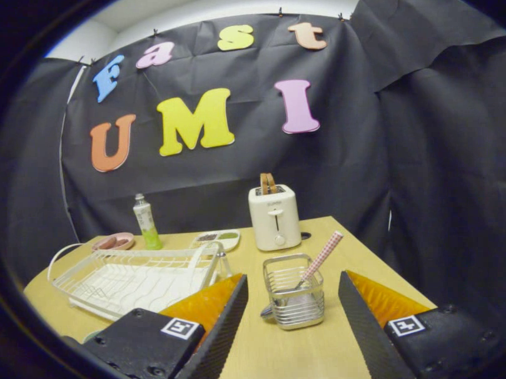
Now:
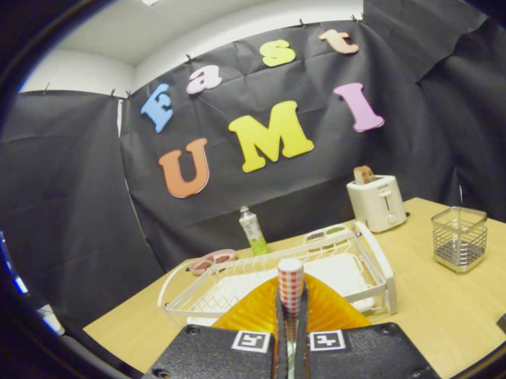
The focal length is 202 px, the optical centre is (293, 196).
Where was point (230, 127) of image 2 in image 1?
[158, 106]
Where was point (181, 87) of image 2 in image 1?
[133, 60]
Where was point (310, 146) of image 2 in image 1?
[230, 139]
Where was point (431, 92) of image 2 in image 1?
[388, 105]
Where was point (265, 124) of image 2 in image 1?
[192, 109]
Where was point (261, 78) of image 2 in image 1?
[208, 61]
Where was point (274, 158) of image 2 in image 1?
[191, 146]
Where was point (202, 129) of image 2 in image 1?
[135, 105]
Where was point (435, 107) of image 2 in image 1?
[387, 121]
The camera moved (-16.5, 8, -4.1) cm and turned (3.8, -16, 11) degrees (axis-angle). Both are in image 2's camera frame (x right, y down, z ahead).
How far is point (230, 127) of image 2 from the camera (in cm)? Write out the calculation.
In image 1: (158, 106)
Lens distortion: too large to triangulate
Estimated depth ~ 91.7 cm
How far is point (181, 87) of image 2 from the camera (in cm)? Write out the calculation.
In image 1: (133, 60)
Lens distortion: too large to triangulate
Estimated depth ~ 89.4 cm
